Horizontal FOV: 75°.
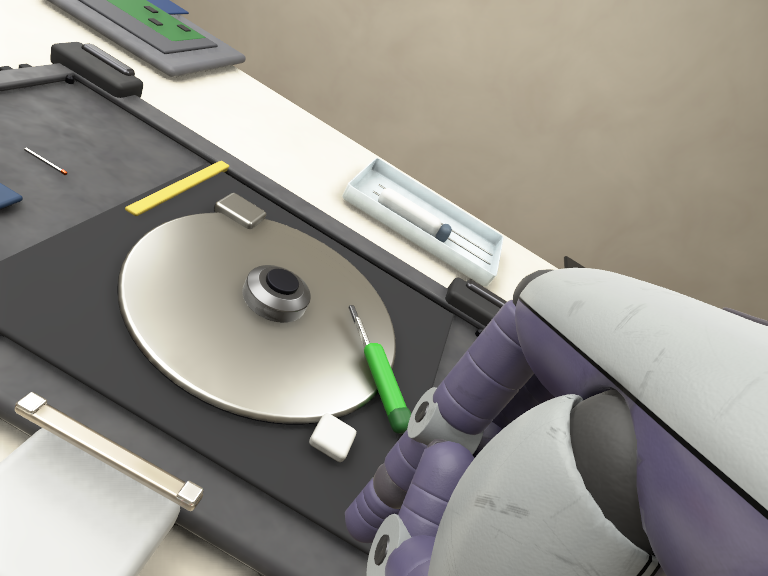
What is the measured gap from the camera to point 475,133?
8.245 feet

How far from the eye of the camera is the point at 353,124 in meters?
2.662

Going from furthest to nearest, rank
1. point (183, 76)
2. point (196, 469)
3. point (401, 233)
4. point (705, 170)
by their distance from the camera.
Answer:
point (705, 170) → point (183, 76) → point (401, 233) → point (196, 469)

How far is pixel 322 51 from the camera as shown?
252.5cm

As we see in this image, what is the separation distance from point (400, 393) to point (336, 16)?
2363mm

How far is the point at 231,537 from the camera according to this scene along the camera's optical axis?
1.357ft

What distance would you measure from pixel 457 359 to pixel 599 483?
0.669 metres

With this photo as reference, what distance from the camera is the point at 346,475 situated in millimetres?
492

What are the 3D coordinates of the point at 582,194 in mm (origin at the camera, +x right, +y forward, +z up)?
(1000, 2513, 471)

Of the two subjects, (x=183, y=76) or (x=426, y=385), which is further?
(x=183, y=76)

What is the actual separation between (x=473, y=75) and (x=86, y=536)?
2455 millimetres

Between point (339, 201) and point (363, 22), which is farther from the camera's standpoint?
point (363, 22)

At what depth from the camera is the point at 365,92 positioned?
2564mm

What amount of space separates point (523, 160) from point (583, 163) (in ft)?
0.935

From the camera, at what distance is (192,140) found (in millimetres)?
804

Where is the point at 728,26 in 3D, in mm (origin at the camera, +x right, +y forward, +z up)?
(1407, 2037, 1068)

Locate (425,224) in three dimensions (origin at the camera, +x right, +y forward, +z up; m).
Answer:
(0.083, 1.003, 0.128)

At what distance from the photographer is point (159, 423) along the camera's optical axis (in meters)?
0.443

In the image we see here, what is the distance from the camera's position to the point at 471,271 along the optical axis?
97.5cm

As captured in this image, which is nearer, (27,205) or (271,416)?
(271,416)

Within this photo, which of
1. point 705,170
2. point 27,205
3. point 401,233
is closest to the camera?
point 27,205

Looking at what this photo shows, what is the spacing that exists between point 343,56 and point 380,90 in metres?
0.246

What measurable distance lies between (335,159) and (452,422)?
3.364ft
